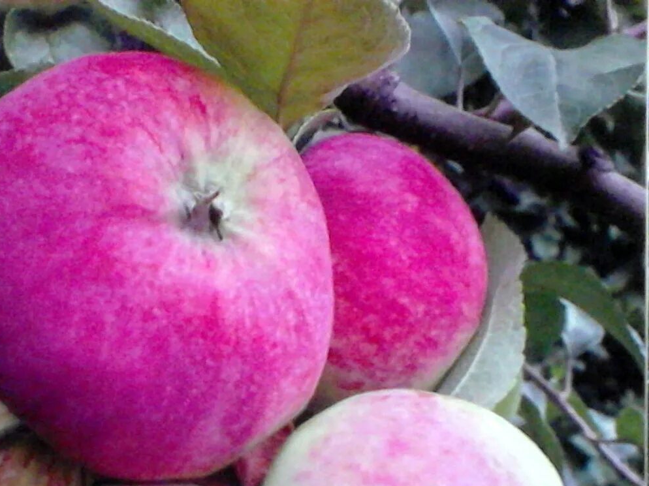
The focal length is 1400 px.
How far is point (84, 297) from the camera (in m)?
0.250
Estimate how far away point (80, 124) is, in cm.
25.6
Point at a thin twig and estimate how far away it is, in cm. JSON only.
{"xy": [585, 428], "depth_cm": 39.1}
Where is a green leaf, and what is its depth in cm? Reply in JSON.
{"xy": [496, 326], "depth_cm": 31.2}
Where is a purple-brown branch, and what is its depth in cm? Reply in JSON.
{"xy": [496, 147], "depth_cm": 33.3}
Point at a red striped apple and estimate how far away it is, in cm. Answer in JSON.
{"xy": [138, 267], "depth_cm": 25.1}
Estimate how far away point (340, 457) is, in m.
0.271
